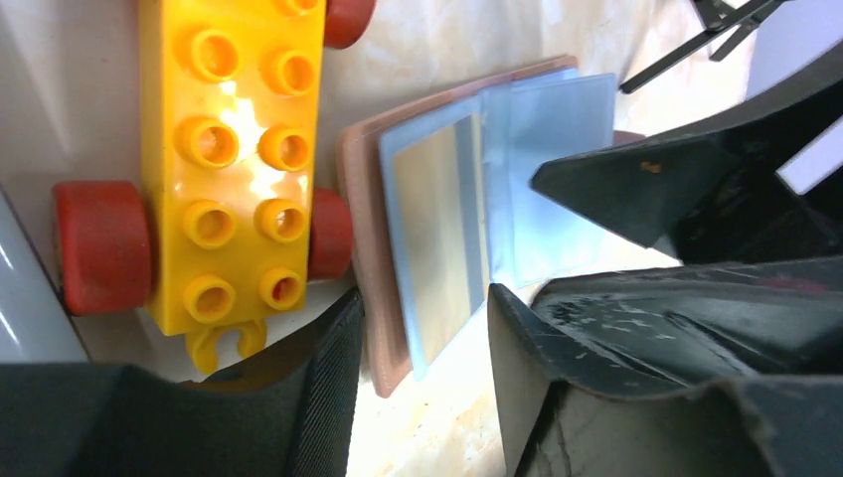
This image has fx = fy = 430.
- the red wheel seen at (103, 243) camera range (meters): 0.077
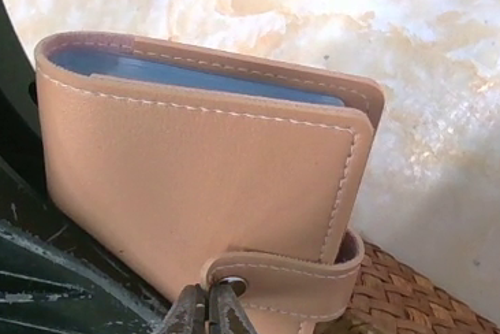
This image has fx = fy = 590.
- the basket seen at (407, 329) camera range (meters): 0.186
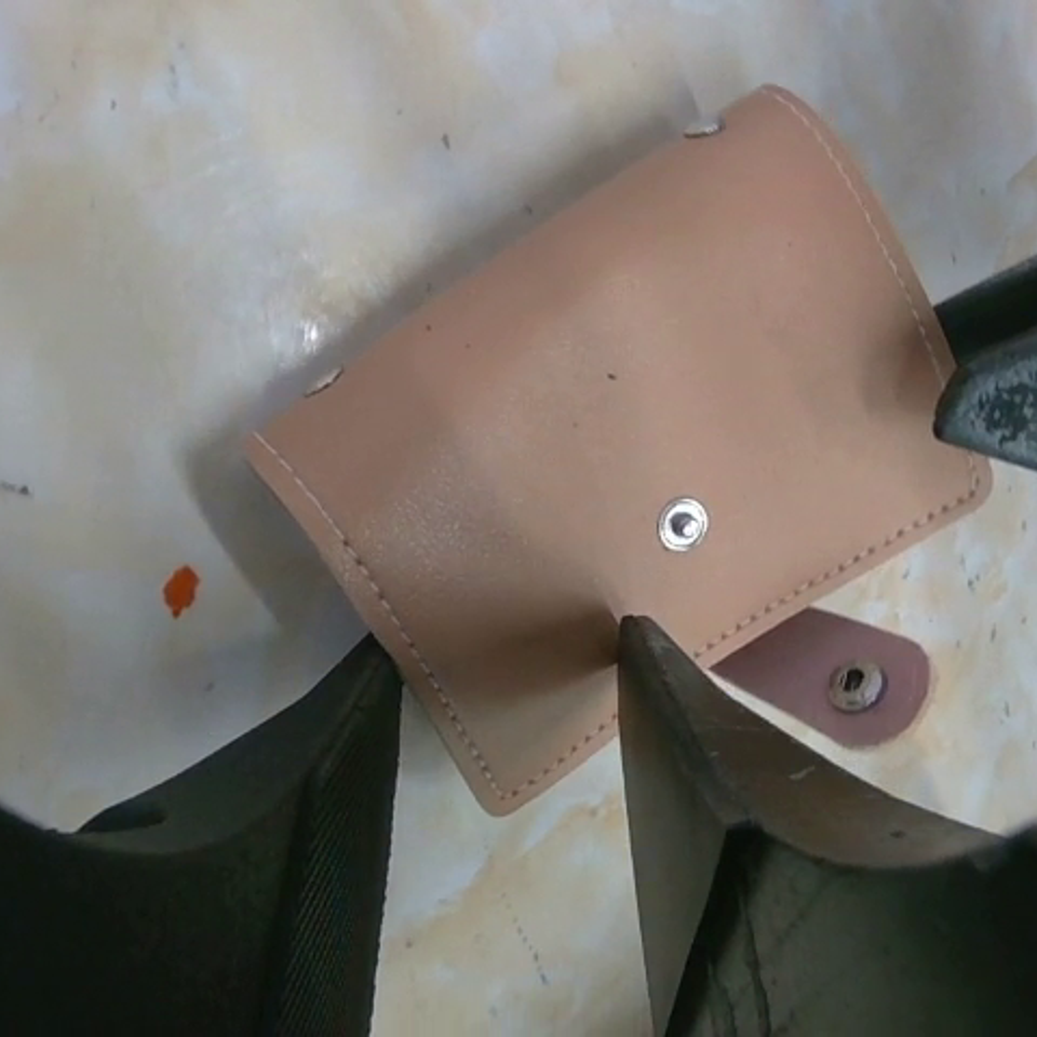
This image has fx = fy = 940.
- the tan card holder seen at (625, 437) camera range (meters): 0.140
